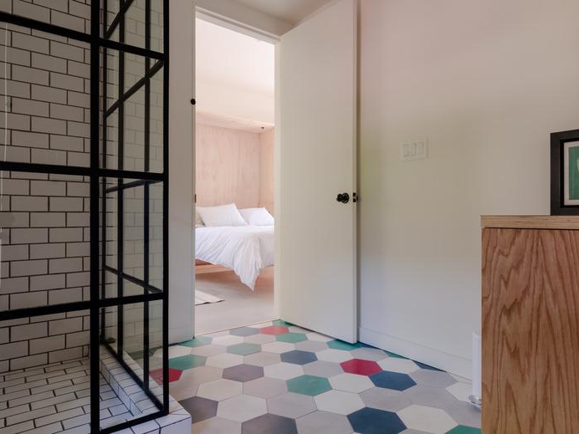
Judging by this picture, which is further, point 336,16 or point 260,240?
point 260,240

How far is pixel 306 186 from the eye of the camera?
8.54 feet

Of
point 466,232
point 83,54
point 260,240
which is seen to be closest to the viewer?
point 83,54

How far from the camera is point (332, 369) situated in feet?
6.27

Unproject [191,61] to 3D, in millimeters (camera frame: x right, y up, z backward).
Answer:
(-636, 1008, -2409)

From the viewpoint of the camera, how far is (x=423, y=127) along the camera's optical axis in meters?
1.99

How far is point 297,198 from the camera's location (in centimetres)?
269

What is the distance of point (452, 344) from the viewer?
6.08 feet

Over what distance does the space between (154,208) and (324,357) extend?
1.30m

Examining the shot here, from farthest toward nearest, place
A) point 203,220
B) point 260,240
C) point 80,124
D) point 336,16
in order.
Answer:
point 203,220 > point 260,240 > point 336,16 > point 80,124

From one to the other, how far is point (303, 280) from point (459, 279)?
3.64 ft

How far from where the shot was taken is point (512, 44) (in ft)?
5.34

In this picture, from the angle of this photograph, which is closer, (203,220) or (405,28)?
(405,28)

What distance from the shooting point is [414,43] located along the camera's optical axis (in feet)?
6.68

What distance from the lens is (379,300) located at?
2.22m

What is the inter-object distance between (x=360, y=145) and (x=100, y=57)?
156 centimetres

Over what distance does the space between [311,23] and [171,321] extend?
7.17 feet

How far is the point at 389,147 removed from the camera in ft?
7.12

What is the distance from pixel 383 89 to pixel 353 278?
3.78 ft

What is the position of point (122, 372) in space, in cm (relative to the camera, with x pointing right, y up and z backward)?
(-61, -57, -136)

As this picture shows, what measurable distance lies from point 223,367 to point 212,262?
2118mm

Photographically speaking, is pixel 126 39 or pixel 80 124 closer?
pixel 126 39

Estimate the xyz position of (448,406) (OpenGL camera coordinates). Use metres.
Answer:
(0.66, -0.79, -1.52)
